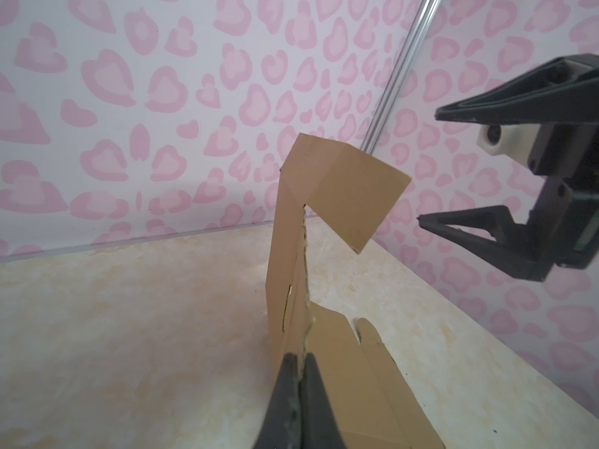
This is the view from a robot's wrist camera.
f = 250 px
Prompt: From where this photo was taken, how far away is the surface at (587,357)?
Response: 51.2 centimetres

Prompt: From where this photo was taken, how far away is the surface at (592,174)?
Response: 16.2 centimetres

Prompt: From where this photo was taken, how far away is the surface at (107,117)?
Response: 35.3 centimetres

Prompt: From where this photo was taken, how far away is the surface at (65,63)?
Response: 30.2 centimetres

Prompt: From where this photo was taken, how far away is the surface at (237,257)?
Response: 49.2 centimetres

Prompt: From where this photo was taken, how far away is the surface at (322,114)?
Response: 60.9 centimetres

